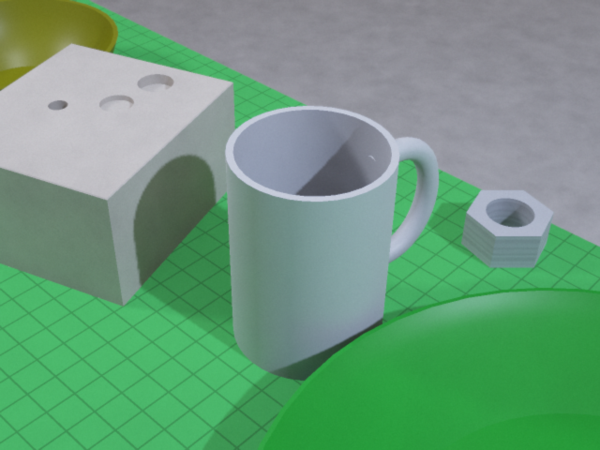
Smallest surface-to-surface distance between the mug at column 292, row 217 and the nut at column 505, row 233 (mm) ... 36 millimetres
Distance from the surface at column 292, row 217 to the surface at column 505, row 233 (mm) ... 146 millimetres
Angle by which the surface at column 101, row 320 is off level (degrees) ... 0°
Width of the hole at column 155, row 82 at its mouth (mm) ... 19 millimetres
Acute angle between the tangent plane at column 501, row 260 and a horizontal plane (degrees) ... 90°
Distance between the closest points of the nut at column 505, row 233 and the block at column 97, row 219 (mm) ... 131 millimetres
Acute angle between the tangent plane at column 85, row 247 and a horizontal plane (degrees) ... 90°
